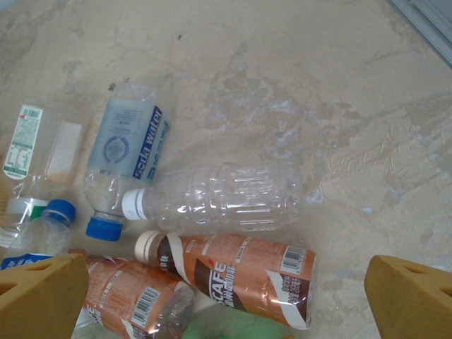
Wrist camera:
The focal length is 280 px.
### After rotating the image 360 degrees, does the white-capped bottle located at (228, 197) appear to the left of the white cap located at (132, 199)?
A: yes B: no
B

### Which of the white-capped bottle located at (228, 197) or the white cap located at (132, 199) would come nearer the other if slid rightward in the camera's view?
A: the white-capped bottle B: the white cap
B

### Would a gripper starting at the right edge of the image have less or more risk of hitting the blue-capped bottle located at (134, 127) than one at the left edge?
A: more B: less
B

### Panning which way, right or left, would be a mistake if you want the blue-capped bottle located at (134, 127) centred in the shot?
A: right B: left
A

